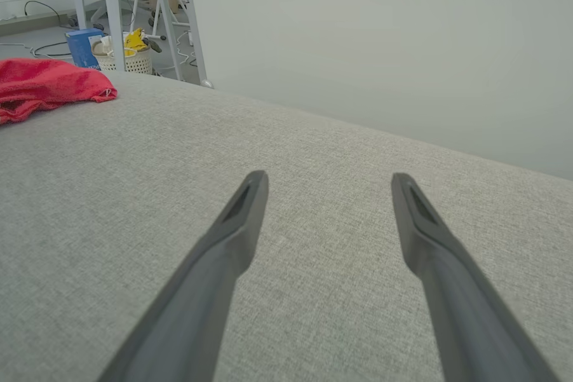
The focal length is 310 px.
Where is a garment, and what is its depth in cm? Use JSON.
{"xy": [16, 87], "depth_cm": 30.7}
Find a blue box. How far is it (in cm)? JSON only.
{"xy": [83, 37], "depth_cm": 145.7}
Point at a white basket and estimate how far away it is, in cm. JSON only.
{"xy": [137, 63], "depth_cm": 136.1}
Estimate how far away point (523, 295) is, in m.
0.165
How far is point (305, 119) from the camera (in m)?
0.355
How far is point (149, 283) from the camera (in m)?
0.164
